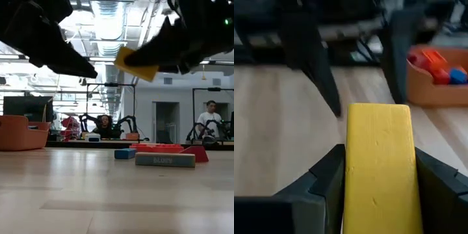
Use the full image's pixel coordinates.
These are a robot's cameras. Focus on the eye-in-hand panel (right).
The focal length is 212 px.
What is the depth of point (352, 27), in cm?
18.5
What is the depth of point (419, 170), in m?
0.088
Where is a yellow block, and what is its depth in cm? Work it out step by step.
Pixel: (378, 162)
Edges: (346, 168), (416, 168)
Size in pixels = 416 - 346 = 70 px
Physical size ≈ 2.9 cm
Distance = focal length × physical size / size in pixels = 212 × 2.9 / 70 = 8.8 cm
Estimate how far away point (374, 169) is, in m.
0.086
